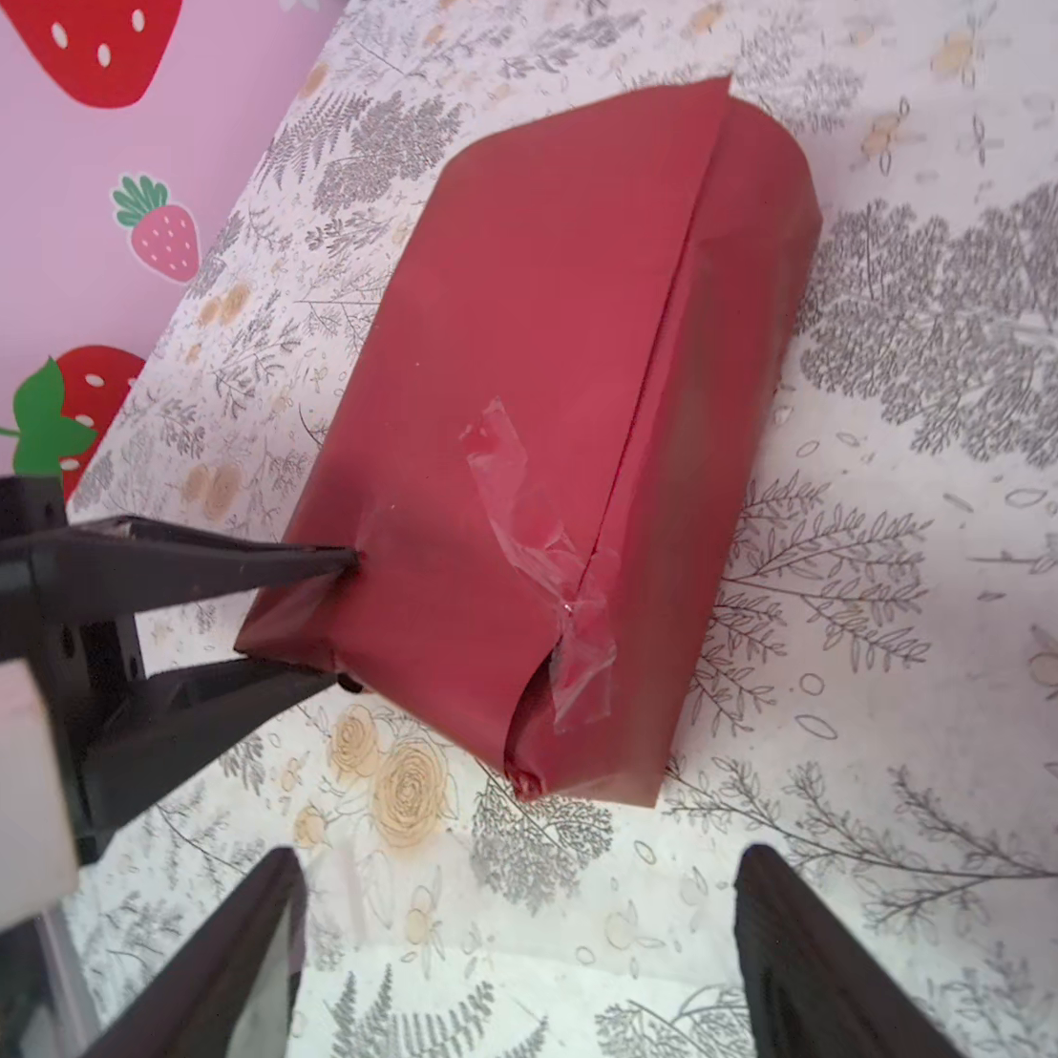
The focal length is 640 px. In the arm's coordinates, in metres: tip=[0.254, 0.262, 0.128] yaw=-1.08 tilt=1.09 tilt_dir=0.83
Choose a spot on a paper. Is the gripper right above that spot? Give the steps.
Paper: at (556, 342)
Spot straight below the gripper: (738, 897)
Error right in the image ≈ -0.005 m
Error up in the image ≈ 0.131 m
Image right, in the arm's axes = (cos(yaw), sin(yaw)) = (cos(-1.08), sin(-1.08)) = (0.471, -0.882)
Image up, in the arm's axes = (-sin(yaw), cos(yaw)) = (0.882, 0.471)
Move = error right × image right + error up × image up = -0.005 × (0.471, -0.882) + 0.131 × (0.882, 0.471) = (0.113, 0.066) m
Target = tip + move = (0.254, 0.262) + (0.113, 0.066) = (0.367, 0.328) m
Length of the move = √(0.113² + 0.066²) = 0.131 m
Lined up (within 0.02 m)? 0.131 ≥ 0.02, so no
